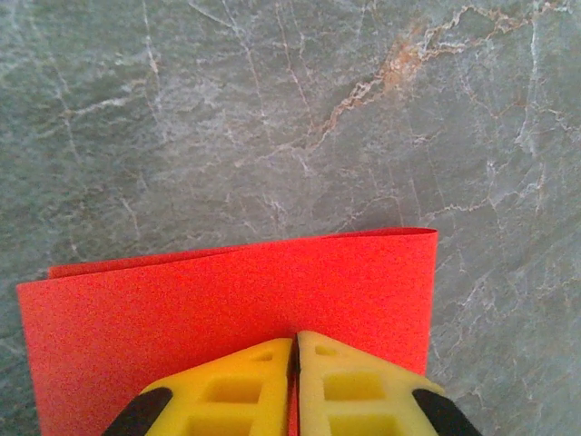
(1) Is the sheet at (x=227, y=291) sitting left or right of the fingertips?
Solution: left
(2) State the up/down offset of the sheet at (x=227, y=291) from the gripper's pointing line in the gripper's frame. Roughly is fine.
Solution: 0.02 meters up
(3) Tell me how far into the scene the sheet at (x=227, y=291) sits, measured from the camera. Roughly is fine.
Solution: 0.08 meters
